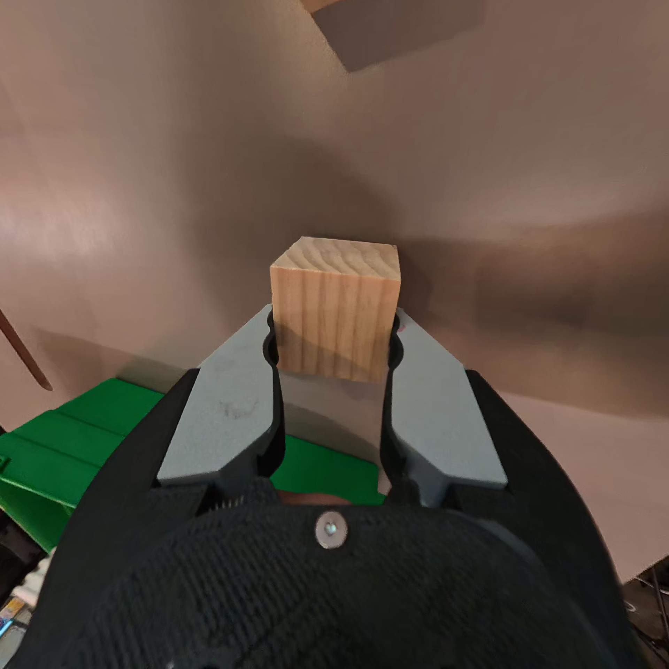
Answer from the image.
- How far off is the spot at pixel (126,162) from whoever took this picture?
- 6.2 inches
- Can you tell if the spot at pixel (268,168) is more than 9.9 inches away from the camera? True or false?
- false
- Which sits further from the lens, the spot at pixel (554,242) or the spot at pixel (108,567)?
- the spot at pixel (554,242)
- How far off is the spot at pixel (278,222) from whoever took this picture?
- 6.1 inches
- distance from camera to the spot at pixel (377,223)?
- 5.5 inches
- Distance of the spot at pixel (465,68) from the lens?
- 4.1 inches
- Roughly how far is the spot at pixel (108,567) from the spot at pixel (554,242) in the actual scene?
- 7.0 inches
